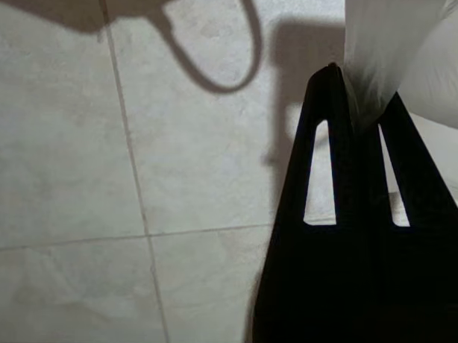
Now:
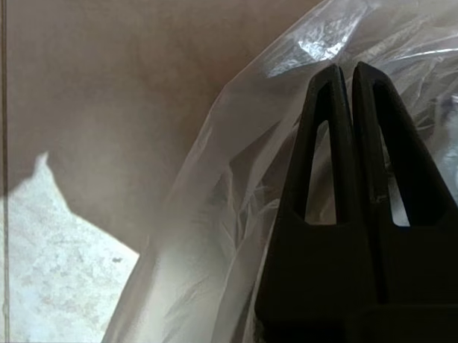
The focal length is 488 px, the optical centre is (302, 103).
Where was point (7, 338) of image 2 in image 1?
[110, 34]
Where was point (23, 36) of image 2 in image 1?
out of view
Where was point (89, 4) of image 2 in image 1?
out of view
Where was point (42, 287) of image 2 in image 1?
out of view
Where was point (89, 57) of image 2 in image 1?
out of view
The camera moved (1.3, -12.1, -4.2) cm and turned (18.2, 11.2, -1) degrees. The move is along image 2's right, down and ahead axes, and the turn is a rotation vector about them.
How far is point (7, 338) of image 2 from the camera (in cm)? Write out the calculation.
Same point in image 1: (110, 34)
Lens distortion: small
With the camera's turn undone = (110, 34) rotated by (-18.2, -11.2, 1) degrees = (-13, 187)
Shift in y = 187 - 338 = -151 px
Pixels from centre = 187 - 103 = 84 px
Depth = (focal length × move down - pixels from centre × move ahead) / shift = (488 × (-12.1) - 84 × (-4.2)) / (-151) = (-5904.8 - (-352.8)) / (-151) = -5552 / (-151) = 36.8 cm
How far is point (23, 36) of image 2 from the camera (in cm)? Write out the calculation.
Same point in image 1: out of view, so can't triangulate
Estimated depth ≈ 33.4 cm
